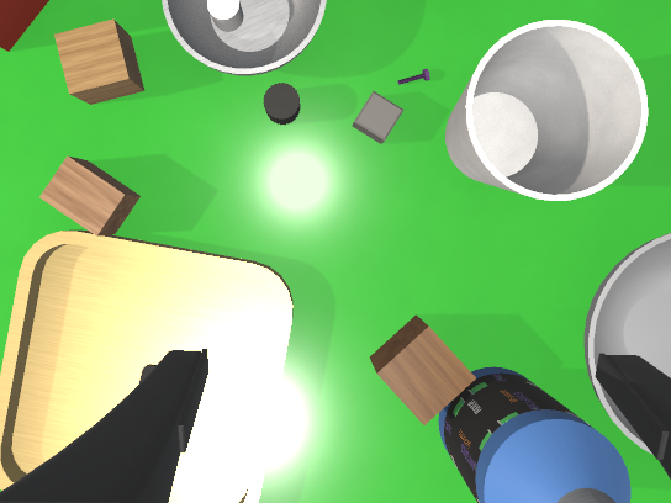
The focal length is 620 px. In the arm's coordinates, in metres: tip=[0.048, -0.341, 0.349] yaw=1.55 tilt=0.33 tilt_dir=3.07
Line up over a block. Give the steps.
Block: pixel (421, 369)
Spot straight below the gripper: (329, 251)
Offset right in the picture: about 0.049 m
Offset up in the picture: about -0.062 m
Picture right, in the arm's axes = (cos(yaw), sin(yaw)) = (cos(1.55), sin(1.55)) = (0.021, 1.000)
Picture up, in the arm's axes = (-sin(yaw), cos(yaw)) = (-1.000, 0.021)
Move = offset right * picture right + offset up * picture up = 0.049 * (0.021, 1.000) + (-0.062) * (-1.000, 0.021) = (0.063, 0.048) m
Goal = tip + move = (0.048, -0.341) + (0.063, 0.048) = (0.111, -0.293) m
Distance to move = sqrt(0.063^2 + 0.048^2) = 0.079 m
Lined up before moving (within 0.02 m)? 0.079 >= 0.02, so no
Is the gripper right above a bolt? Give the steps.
Bolt: pixel (424, 75)
Spot straight below the gripper: (329, 251)
Offset right in the picture: about 0.058 m
Offset up in the picture: about 0.107 m
Picture right, in the arm's axes = (cos(yaw), sin(yaw)) = (cos(1.55), sin(1.55)) = (0.021, 1.000)
Picture up, in the arm's axes = (-sin(yaw), cos(yaw)) = (-1.000, 0.021)
Move = offset right * picture right + offset up * picture up = 0.058 * (0.021, 1.000) + 0.107 * (-1.000, 0.021) = (-0.106, 0.060) m
Goal = tip + move = (0.048, -0.341) + (-0.106, 0.060) = (-0.058, -0.281) m
Distance to move = sqrt((-0.106)^2 + 0.060^2) = 0.122 m
Lined up (within 0.02 m)? 0.122 >= 0.02, so no
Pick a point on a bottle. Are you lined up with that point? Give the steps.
Bottle: pixel (528, 448)
Spot straight below the gripper: (329, 251)
Offset right in the picture: about 0.086 m
Offset up in the picture: about -0.080 m
Picture right, in the arm's axes = (cos(yaw), sin(yaw)) = (cos(1.55), sin(1.55)) = (0.021, 1.000)
Picture up, in the arm's axes = (-sin(yaw), cos(yaw)) = (-1.000, 0.021)
Move = offset right * picture right + offset up * picture up = 0.086 * (0.021, 1.000) + (-0.080) * (-1.000, 0.021) = (0.082, 0.084) m
Goal = tip + move = (0.048, -0.341) + (0.082, 0.084) = (0.130, -0.257) m
Distance to move = sqrt(0.082^2 + 0.084^2) = 0.117 m
Lined up (within 0.02 m)? 0.117 >= 0.02, so no
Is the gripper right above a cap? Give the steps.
Cap: pixel (281, 104)
Spot straight below the gripper: (329, 251)
Offset right in the picture: about -0.029 m
Offset up in the picture: about 0.086 m
Picture right, in the arm's axes = (cos(yaw), sin(yaw)) = (cos(1.55), sin(1.55)) = (0.021, 1.000)
Picture up, in the arm's axes = (-sin(yaw), cos(yaw)) = (-1.000, 0.021)
Move = offset right * picture right + offset up * picture up = -0.029 * (0.021, 1.000) + 0.086 * (-1.000, 0.021) = (-0.087, -0.027) m
Goal = tip + move = (0.048, -0.341) + (-0.087, -0.027) = (-0.039, -0.368) m
Distance to move = sqrt((-0.087)^2 + (-0.027)^2) = 0.091 m
Lined up (within 0.02 m)? 0.091 >= 0.02, so no
